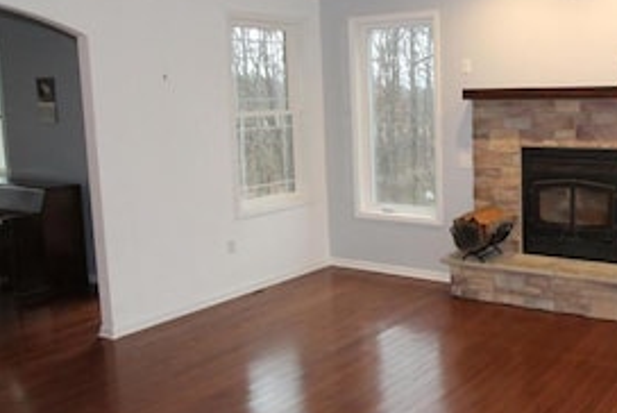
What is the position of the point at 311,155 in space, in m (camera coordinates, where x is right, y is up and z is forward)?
(0.07, 0.47, 6.52)

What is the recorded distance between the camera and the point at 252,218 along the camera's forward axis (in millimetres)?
6071

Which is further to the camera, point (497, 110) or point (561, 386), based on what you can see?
point (497, 110)

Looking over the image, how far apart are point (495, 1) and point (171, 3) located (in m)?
2.39

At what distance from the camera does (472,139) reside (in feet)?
18.0

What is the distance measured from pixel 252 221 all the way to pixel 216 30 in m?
1.55

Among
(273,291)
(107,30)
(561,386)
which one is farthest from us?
(273,291)

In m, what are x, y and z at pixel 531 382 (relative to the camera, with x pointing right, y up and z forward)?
(1.23, -0.98, 3.72)

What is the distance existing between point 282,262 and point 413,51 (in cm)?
217

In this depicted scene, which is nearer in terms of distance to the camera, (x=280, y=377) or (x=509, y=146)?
(x=280, y=377)

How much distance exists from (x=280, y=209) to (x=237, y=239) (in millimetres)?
511

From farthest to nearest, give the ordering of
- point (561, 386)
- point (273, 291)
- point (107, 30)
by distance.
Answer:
point (273, 291) > point (107, 30) > point (561, 386)

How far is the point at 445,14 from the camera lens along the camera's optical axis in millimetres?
5549

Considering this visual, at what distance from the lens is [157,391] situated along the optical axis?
419 centimetres

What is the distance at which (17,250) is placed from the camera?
6257mm

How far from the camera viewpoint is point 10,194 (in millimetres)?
6635

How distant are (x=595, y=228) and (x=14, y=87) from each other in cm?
526

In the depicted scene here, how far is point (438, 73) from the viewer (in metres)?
5.66

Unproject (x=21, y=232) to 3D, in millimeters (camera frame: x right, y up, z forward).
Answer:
(-2198, -201, 6259)

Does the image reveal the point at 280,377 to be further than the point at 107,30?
No

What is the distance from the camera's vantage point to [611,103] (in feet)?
15.2

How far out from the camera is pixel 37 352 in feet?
16.5

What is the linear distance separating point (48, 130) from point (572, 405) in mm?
5147
